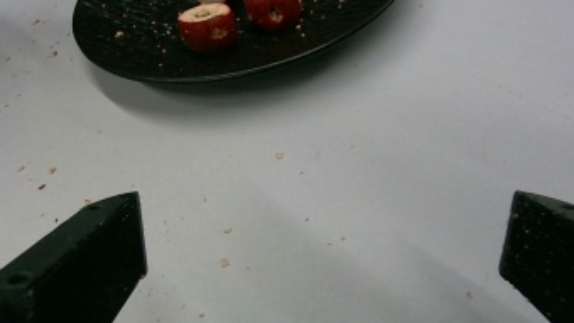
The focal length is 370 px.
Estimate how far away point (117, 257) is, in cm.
7.8
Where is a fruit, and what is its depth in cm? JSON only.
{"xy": [208, 22], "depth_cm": 17.5}
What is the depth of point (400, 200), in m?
0.138
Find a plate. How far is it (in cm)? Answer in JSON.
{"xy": [132, 0], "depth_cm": 23.3}
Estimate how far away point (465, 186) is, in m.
0.137
